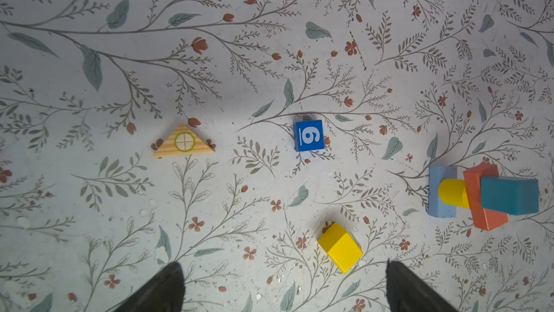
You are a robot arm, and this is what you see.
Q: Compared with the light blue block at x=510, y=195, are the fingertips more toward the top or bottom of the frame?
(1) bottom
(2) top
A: 1
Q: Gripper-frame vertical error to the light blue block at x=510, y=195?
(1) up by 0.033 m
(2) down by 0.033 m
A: 2
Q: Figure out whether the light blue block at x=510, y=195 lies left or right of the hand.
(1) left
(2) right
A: 2
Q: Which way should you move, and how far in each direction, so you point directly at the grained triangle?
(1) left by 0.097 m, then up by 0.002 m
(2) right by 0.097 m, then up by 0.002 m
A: 1
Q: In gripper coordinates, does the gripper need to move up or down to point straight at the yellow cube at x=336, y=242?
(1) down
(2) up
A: 1
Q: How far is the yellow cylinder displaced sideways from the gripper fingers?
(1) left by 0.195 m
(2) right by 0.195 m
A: 2
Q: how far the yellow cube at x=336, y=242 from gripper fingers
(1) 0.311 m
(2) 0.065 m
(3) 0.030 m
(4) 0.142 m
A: 4
